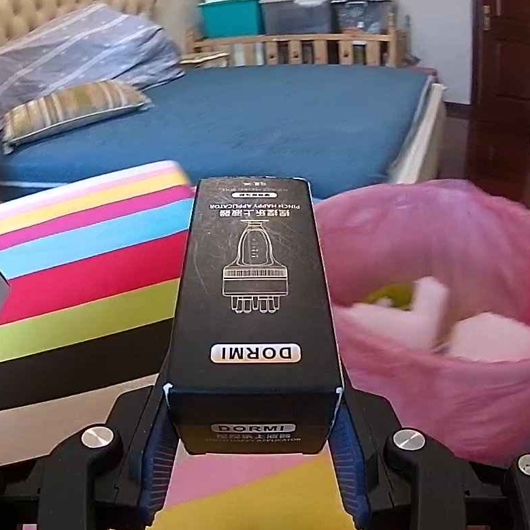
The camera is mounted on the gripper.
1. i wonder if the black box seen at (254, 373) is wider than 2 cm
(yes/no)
Yes.
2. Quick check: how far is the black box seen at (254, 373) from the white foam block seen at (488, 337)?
~22.0 cm.
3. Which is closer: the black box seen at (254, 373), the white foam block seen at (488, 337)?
The black box.
